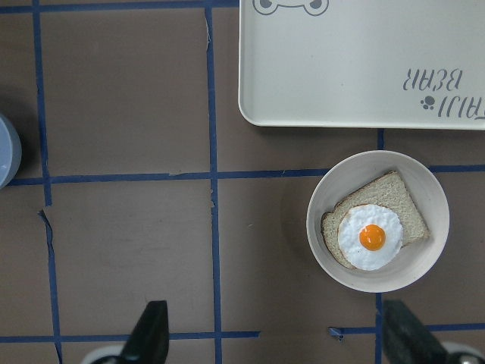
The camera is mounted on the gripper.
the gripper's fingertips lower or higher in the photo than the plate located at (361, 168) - lower
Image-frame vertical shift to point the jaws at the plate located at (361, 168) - up
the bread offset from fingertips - 182 mm right, 9 mm up and 332 mm forward
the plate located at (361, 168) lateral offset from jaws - 147 mm right
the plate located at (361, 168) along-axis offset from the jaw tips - 338 mm
